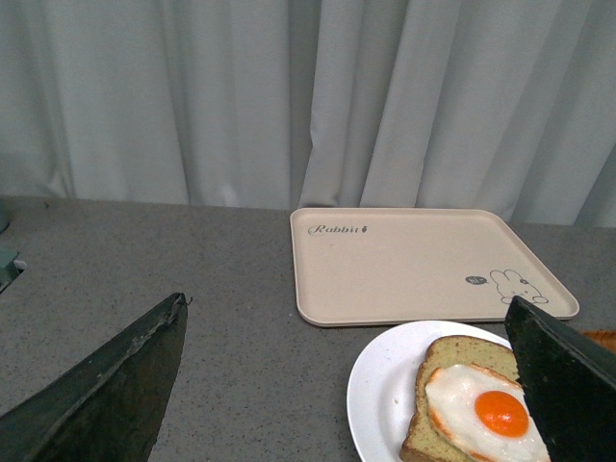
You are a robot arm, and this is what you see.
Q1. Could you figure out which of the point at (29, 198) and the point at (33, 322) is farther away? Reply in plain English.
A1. The point at (29, 198) is deeper.

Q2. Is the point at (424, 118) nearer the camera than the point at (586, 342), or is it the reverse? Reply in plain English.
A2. Pretty sure it's the point at (586, 342).

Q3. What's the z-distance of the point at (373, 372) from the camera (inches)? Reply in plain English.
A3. Roughly 15.0 in.

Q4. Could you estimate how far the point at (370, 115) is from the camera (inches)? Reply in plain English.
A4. About 23.8 in.

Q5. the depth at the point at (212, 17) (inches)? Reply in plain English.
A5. About 20.5 in from the camera.

